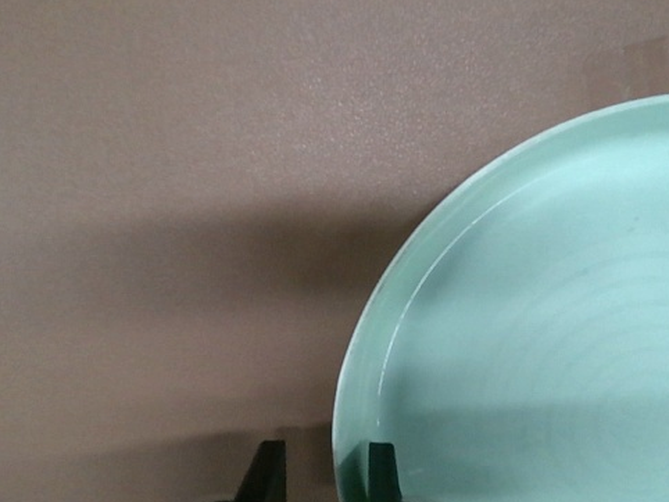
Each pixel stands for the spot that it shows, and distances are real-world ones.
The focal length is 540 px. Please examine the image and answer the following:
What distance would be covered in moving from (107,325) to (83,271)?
1.8 cm

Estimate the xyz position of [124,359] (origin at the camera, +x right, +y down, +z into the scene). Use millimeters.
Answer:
(-65, 34, 168)

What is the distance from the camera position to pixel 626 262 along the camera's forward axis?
5.78 inches

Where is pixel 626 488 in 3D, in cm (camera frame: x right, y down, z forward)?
(9.0, 7.3, 15.8)

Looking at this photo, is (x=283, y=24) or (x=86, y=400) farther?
(x=86, y=400)

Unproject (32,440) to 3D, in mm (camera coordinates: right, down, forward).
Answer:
(-97, 61, 174)

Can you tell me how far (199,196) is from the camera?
158 mm

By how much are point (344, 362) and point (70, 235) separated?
0.296 feet

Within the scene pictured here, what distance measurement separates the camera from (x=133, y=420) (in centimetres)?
17.0

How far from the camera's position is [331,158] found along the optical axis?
0.154 meters

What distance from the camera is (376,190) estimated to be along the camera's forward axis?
15.4 cm

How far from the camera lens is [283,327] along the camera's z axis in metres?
0.162

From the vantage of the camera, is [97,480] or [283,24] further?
[97,480]

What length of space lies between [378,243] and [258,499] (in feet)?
0.246

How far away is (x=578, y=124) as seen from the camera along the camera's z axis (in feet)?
0.446

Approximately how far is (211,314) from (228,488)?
0.058m

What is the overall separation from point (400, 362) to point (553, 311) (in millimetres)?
47

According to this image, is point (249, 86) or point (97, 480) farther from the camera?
point (97, 480)

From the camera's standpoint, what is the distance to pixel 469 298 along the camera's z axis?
153 millimetres

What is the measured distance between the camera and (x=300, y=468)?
0.168m

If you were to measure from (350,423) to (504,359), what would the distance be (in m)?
0.049
